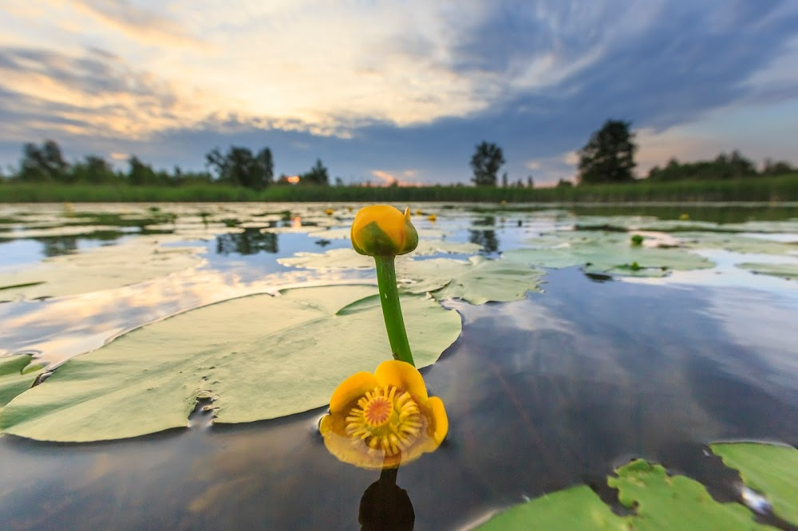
What's the distance from my viewpoint to the green flower stem at (393, 308)?
[a] 6 inches [b] 10 inches [c] 18 inches
=> [a] 6 inches
what is distance of the yellow flower bud at (383, 231) to the camera
[a] 6 inches [b] 3 inches
=> [a] 6 inches
Would you say the yellow water lily flower at (384, 417) sits under 3 inches away from the camera?
[a] Yes [b] No
=> [b] No
Depth reading at the spot at pixel (9, 456)?
[a] 3 inches [b] 1 inch [c] 12 inches [d] 6 inches
=> [d] 6 inches
Tell me how far into the scene the flower stamen disc sits, measured from the camera.
[a] 3 inches [b] 5 inches [c] 9 inches
=> [b] 5 inches
Give the depth of the spot at pixel (419, 412) relative to the camera.
[a] 8 inches [b] 16 inches [c] 11 inches [d] 6 inches
=> [d] 6 inches
